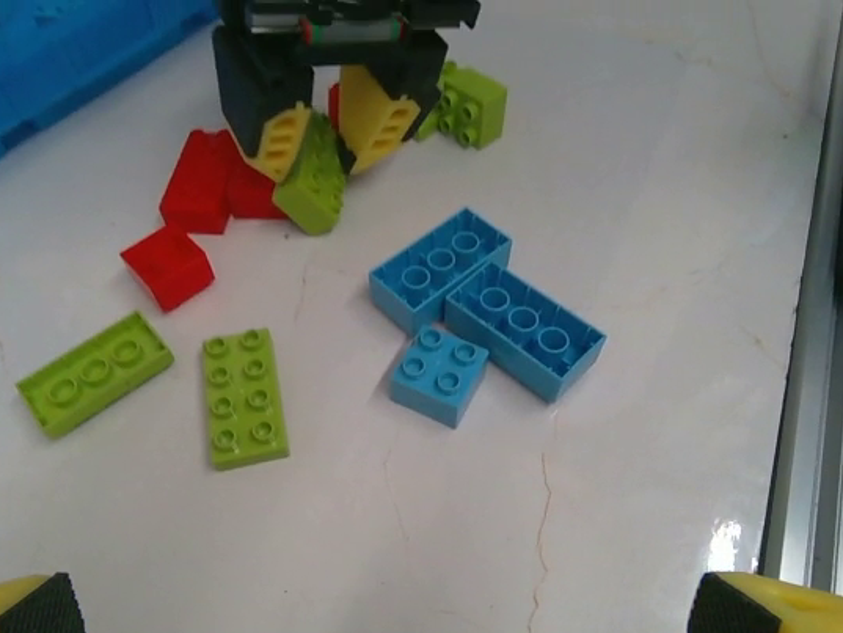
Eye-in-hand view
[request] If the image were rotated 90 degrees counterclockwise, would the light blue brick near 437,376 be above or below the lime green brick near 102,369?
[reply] Above
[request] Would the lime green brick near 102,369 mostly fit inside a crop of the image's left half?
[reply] Yes
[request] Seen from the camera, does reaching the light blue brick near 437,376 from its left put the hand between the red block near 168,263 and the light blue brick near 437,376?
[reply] Yes
